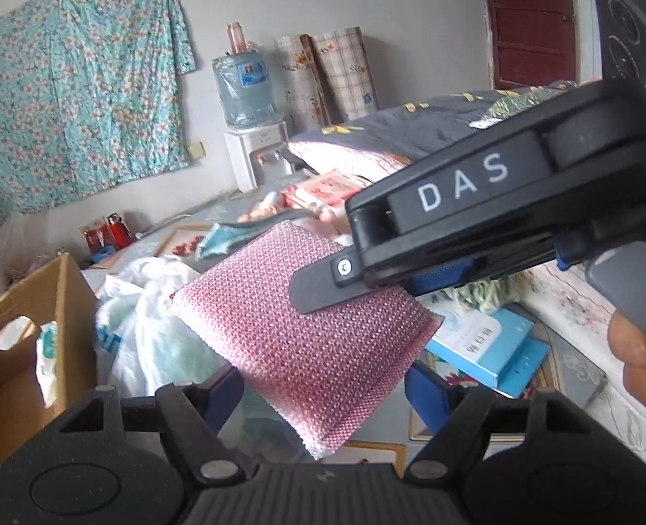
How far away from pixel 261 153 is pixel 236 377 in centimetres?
169.9

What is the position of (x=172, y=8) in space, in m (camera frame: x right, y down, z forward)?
(-0.747, -1.286, 1.326)

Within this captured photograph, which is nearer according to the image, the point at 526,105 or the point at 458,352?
the point at 458,352

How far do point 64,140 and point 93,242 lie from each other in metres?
0.584

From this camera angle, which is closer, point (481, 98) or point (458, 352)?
point (458, 352)

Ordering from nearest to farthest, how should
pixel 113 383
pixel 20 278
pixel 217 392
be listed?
pixel 217 392 → pixel 113 383 → pixel 20 278

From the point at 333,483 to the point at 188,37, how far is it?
1955mm

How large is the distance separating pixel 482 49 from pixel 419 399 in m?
3.066

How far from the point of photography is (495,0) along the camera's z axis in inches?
77.96

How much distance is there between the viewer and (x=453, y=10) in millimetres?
1994

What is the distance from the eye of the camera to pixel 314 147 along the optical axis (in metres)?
0.635

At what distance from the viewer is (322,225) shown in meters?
0.392

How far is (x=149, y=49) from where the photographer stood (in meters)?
1.377

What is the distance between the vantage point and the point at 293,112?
1796 mm

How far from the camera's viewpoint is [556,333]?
0.292m

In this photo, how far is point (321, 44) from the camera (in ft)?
5.372

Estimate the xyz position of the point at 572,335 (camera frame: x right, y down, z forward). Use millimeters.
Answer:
(237, 65, 271)

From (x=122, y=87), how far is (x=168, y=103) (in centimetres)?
26.4

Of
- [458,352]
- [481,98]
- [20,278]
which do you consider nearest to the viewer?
[458,352]

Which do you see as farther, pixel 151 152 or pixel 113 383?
pixel 151 152

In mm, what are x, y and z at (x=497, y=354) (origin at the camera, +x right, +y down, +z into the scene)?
(146, 75, 264)

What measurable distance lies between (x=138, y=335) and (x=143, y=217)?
1.776 meters

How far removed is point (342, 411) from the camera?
13.0 cm
